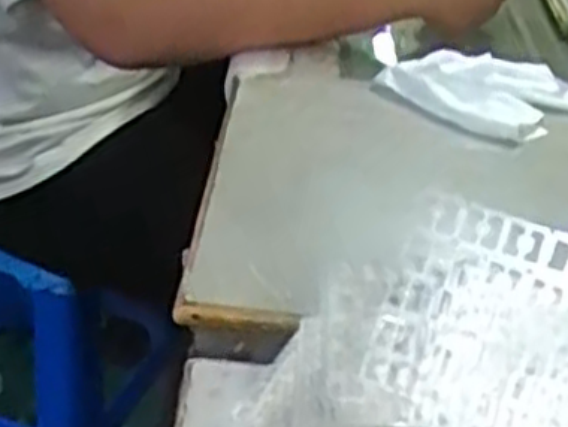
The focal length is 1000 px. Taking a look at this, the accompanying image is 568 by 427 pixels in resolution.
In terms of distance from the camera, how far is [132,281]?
1399 millimetres

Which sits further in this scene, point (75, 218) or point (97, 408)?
point (97, 408)

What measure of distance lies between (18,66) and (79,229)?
0.269 m

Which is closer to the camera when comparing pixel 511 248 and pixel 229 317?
pixel 511 248

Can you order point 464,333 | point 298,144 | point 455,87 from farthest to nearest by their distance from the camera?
1. point 455,87
2. point 298,144
3. point 464,333

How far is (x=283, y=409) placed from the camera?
0.417m

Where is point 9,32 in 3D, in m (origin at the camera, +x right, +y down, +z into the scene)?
(-0.256, -0.169, 0.918)

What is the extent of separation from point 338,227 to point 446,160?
125 mm

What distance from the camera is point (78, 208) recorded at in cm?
117.6

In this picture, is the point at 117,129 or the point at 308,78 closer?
the point at 308,78

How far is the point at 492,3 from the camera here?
97.6 cm

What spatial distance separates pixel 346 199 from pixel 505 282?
27.5cm

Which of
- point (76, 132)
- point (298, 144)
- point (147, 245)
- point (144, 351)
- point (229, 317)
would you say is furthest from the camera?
point (144, 351)

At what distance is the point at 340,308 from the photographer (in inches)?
16.04

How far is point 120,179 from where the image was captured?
117.3 centimetres

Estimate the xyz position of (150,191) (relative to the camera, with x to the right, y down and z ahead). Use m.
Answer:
(-0.168, -0.027, 1.244)

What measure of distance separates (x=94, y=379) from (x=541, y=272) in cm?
124.5

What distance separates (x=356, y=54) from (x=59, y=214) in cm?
44.9

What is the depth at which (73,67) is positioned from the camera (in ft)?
3.416

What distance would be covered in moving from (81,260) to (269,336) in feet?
2.645

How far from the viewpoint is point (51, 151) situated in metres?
1.077

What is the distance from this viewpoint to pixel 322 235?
606 millimetres

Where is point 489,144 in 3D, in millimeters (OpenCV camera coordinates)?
(151, -51, 739)
